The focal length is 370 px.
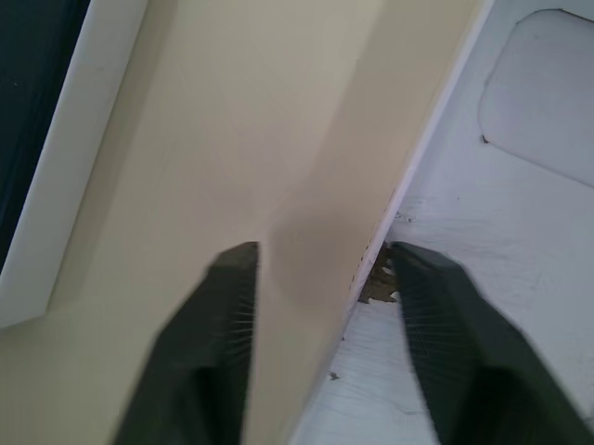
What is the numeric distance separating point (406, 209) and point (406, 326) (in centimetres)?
3.7

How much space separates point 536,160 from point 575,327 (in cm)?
5.2

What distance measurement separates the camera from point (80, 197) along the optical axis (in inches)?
4.68

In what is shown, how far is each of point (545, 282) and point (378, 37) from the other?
0.299ft

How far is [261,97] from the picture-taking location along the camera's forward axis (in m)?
0.117

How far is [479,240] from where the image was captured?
11.0 cm

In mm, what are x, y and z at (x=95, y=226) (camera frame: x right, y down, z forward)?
(-65, 2, 119)

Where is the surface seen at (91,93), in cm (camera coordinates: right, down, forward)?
(-6.0, -3.8, 10.8)

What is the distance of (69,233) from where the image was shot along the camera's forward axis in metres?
0.119

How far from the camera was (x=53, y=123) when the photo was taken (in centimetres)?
9.9

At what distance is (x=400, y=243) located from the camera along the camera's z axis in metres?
0.097

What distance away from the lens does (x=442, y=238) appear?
4.34 inches

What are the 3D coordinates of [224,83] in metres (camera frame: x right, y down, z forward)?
(-0.022, -0.044, 0.118)

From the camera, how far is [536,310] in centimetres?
11.1

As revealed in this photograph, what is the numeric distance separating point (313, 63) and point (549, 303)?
4.10 inches

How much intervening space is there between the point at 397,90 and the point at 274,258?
0.064 m

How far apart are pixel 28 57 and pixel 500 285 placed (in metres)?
0.147

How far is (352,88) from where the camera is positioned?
0.115 meters
